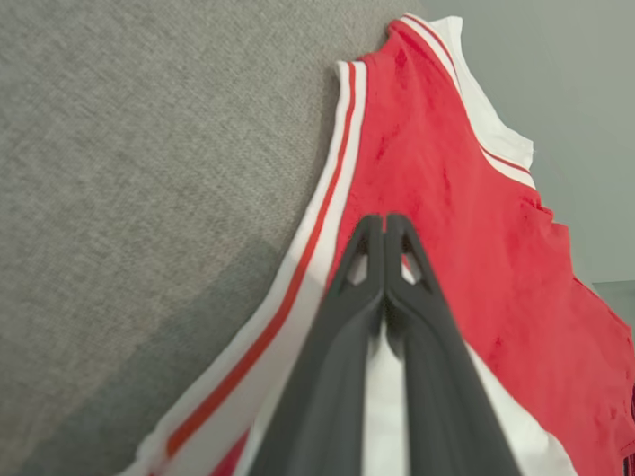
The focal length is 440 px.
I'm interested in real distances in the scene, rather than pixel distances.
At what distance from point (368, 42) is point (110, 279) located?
0.456ft

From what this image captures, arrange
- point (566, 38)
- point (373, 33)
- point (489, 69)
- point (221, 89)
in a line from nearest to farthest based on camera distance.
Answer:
point (221, 89), point (373, 33), point (566, 38), point (489, 69)

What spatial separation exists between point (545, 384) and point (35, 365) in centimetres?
24.5

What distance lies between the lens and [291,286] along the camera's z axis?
0.402ft

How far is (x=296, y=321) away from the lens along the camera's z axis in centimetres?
12.2

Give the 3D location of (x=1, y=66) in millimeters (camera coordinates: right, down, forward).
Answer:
(-60, -33, 86)

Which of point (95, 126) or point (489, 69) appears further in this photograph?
point (489, 69)

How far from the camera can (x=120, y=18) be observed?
0.338ft

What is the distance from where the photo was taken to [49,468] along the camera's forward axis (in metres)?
0.084

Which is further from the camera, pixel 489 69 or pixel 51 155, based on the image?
pixel 489 69

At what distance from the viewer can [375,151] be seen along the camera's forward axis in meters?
0.158

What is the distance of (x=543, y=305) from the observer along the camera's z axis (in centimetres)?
23.8

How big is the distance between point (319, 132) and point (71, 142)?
7.4 centimetres

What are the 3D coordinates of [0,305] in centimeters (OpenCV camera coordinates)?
(-5.5, 1.2, 8.2)

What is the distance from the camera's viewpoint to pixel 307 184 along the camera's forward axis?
13.7 cm

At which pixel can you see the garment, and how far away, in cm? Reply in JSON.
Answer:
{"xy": [493, 253], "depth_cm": 22.4}

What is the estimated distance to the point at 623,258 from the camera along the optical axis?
767 mm

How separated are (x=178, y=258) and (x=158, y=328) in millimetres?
16
